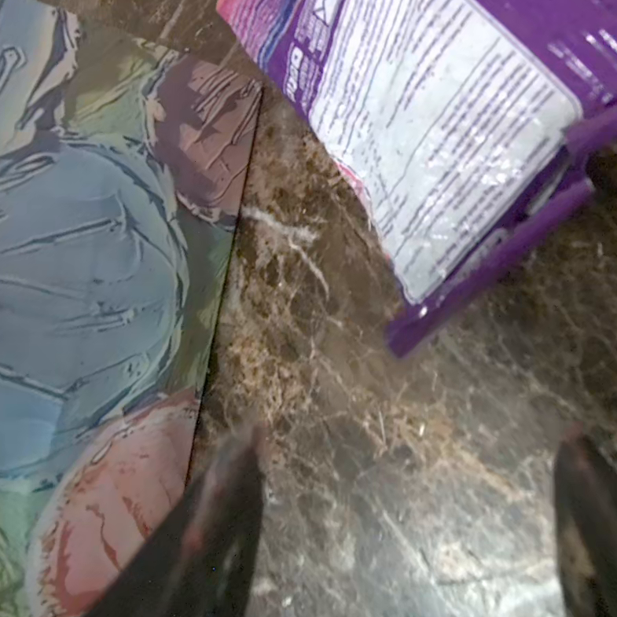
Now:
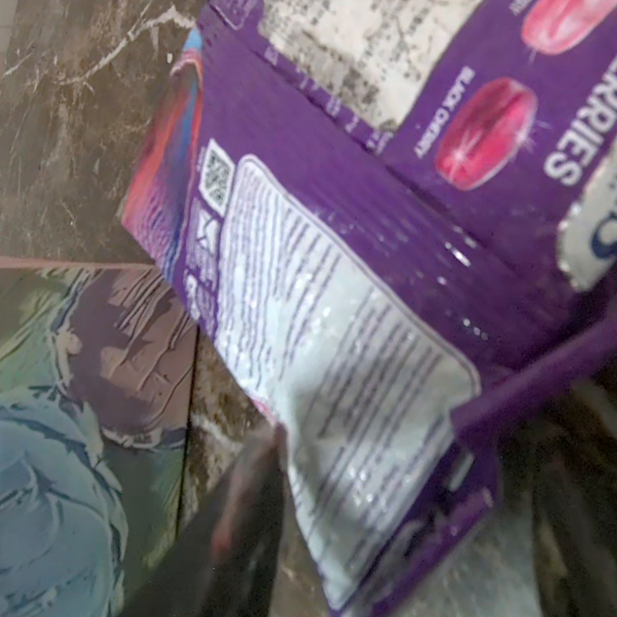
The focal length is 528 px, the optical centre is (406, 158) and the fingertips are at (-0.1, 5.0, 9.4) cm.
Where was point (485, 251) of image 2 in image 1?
[606, 10]
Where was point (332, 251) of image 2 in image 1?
[464, 9]
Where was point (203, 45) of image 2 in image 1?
out of view
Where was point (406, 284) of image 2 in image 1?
[532, 34]
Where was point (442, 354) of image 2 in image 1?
[555, 91]
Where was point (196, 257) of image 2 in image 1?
[308, 29]
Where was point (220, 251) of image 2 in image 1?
[338, 20]
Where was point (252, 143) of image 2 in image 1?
out of view
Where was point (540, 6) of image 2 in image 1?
out of view
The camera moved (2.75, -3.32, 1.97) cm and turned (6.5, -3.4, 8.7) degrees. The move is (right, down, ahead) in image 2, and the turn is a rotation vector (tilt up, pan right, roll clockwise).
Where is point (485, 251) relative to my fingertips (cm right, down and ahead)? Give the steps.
Same point in image 1: (606, 10)
Lens distortion: small, but non-square pixels can throw off triangulation
Estimated depth ~ 7.8 cm
Right of the camera = (x - centre x) * depth / focal length = (485 - 406) * 7.8 / 528 = 1.2 cm
Down from the camera = (y - centre y) * depth / focal length = (251 - 158) * 7.8 / 528 = 1.4 cm
From the fingertips = (right, down, depth) - fingertips = (1.2, 1.4, 7.8) - (-0.1, 5.0, 9.4) = (1.3, -3.6, -1.6) cm
Is that point where the fingertips would close? no
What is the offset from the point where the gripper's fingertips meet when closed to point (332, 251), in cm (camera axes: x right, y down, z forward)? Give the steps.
Same point in image 1: (464, 9)
Lens distortion: small, but non-square pixels can throw off triangulation
Estimated depth ~ 9.1 cm
Right of the camera = (x - centre x) * depth / focal length = (332 - 406) * 9.1 / 528 = -1.3 cm
Down from the camera = (y - centre y) * depth / focal length = (251 - 158) * 9.1 / 528 = 1.6 cm
From the fingertips = (right, down, depth) - fingertips = (-1.3, 1.6, 9.1) - (-0.1, 5.0, 9.4) = (-1.2, -3.4, -0.3) cm
Is that point where the fingertips would close? no
